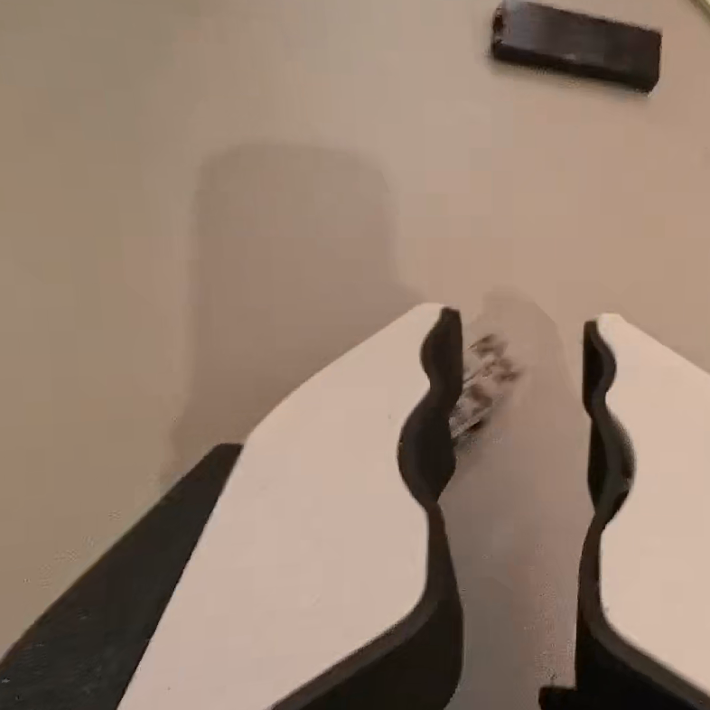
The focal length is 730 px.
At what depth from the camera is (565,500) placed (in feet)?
0.607

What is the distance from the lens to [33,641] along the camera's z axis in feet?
0.252

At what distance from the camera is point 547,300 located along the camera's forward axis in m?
0.196

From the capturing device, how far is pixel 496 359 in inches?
7.13

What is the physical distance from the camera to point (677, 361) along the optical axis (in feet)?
0.336

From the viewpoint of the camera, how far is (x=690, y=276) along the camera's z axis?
7.73 inches

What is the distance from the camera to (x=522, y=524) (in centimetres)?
18.4

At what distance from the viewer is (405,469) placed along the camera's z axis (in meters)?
0.091
